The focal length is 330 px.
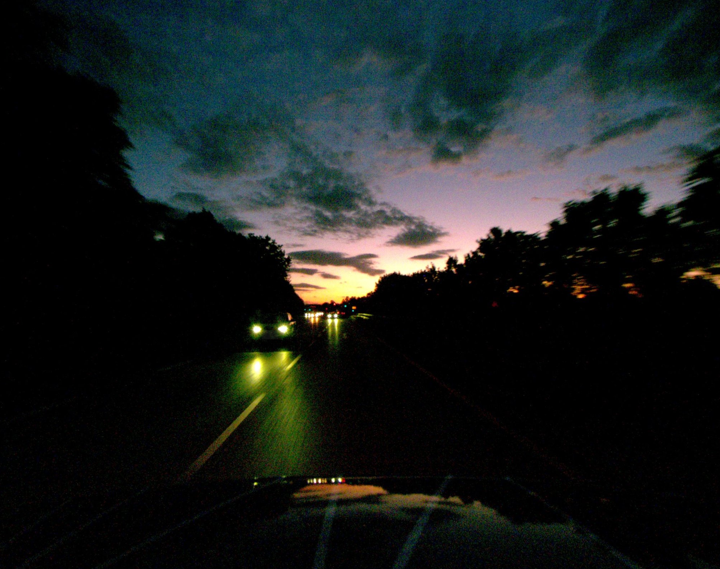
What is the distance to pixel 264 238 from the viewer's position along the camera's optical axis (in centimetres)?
6531

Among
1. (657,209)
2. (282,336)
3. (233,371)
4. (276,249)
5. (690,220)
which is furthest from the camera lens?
(276,249)

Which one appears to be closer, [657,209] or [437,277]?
[657,209]

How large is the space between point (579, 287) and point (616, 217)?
196 inches

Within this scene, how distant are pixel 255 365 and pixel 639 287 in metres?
23.5

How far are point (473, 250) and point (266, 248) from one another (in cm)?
3756

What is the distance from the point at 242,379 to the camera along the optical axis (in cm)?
805

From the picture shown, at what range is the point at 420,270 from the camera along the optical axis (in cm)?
7134

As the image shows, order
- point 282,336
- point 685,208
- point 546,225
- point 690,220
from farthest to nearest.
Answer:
point 546,225 → point 690,220 → point 685,208 → point 282,336

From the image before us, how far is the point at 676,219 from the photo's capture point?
1748 centimetres

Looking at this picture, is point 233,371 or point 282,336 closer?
point 233,371

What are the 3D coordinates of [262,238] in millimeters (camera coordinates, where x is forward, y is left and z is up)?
(62609, 18997, 8750)

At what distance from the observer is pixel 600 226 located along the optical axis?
2469 centimetres

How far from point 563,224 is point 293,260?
4900cm

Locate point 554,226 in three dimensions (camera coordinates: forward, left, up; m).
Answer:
(26.10, -14.60, 4.28)

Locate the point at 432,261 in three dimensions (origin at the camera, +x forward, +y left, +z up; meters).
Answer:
(65.97, -14.05, 4.41)

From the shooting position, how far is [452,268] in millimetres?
54237

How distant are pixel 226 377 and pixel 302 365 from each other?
2.57 metres

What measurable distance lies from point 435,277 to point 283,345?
51809 mm

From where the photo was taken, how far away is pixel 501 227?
121ft

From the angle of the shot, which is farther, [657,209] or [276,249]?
[276,249]

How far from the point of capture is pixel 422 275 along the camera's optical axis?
2729 inches

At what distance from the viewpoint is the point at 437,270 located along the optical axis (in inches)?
2601
